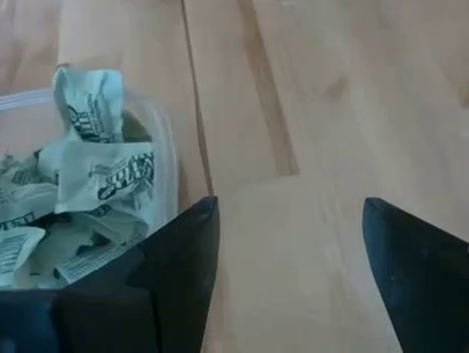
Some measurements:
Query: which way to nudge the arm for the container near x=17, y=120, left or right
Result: left
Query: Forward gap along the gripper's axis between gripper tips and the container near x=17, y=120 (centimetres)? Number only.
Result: 11.7
